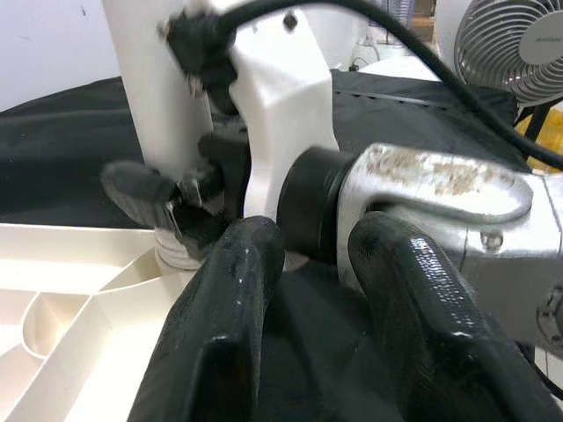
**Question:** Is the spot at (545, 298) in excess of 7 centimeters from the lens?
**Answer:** Yes.

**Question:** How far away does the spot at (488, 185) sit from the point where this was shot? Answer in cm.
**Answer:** About 10.2 centimeters.

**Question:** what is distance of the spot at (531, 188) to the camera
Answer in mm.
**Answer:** About 102 millimeters.

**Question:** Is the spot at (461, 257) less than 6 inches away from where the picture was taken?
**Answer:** Yes.

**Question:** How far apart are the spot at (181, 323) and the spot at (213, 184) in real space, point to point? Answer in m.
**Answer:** About 0.081 meters.

